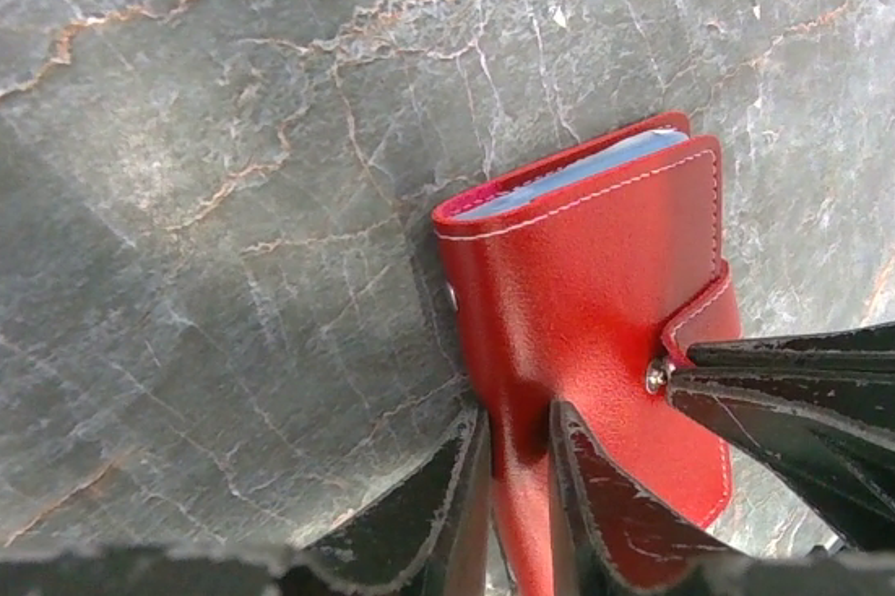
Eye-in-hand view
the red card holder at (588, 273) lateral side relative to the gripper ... right
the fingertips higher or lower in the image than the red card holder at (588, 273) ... lower
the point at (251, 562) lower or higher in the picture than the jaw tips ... lower
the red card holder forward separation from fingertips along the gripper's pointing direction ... 2 cm
